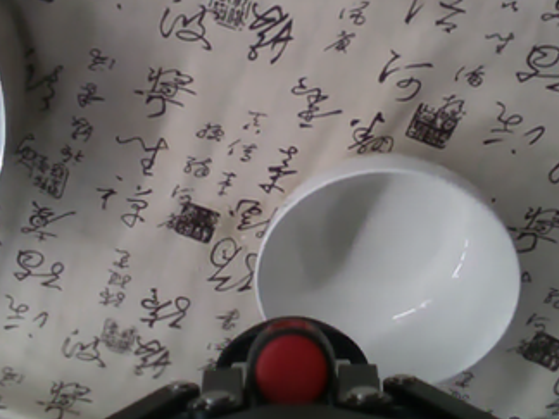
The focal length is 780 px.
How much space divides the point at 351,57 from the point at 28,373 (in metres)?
0.408

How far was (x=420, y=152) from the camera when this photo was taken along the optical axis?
0.580 m

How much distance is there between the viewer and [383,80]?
0.555 metres

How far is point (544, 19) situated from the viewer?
0.524 metres

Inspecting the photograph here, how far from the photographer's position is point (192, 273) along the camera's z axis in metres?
0.650

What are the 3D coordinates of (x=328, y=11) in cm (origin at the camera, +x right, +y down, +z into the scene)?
(3.4, -13.9, 53.7)

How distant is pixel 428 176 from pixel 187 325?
0.275 meters

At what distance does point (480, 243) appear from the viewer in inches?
22.02

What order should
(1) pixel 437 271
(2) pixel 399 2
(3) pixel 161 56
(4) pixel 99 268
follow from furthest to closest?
1. (4) pixel 99 268
2. (1) pixel 437 271
3. (3) pixel 161 56
4. (2) pixel 399 2

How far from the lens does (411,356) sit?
601mm

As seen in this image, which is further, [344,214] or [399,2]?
[344,214]

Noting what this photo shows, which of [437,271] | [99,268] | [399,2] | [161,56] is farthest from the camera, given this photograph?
[99,268]

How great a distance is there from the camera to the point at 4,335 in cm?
69.8

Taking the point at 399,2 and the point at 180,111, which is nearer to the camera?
the point at 399,2

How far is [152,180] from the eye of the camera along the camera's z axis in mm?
614

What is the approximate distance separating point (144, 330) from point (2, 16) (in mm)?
290

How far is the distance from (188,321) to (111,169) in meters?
0.149

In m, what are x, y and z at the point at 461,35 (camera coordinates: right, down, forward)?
(0.127, -0.121, 0.533)

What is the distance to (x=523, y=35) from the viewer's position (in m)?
0.530

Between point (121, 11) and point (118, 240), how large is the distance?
0.623ft

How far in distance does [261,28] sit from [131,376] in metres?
0.338

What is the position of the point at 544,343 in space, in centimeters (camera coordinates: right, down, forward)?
(21.8, 11.0, 64.4)
